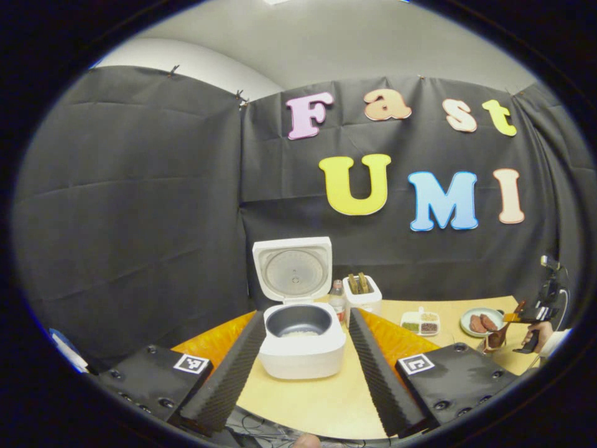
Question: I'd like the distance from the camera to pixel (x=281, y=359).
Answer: Around 15.5 in.

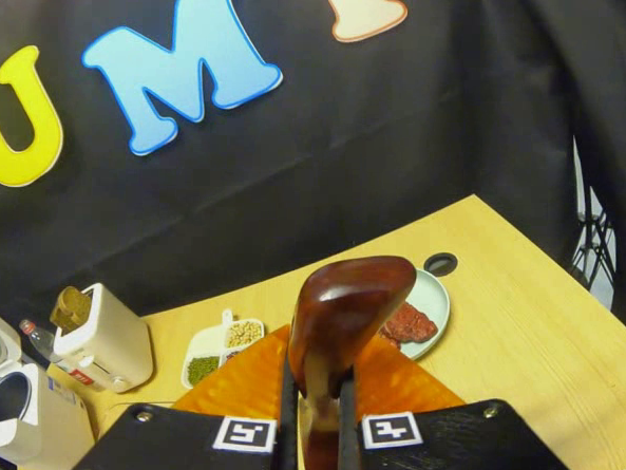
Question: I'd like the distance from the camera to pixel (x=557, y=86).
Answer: Around 19.8 in.

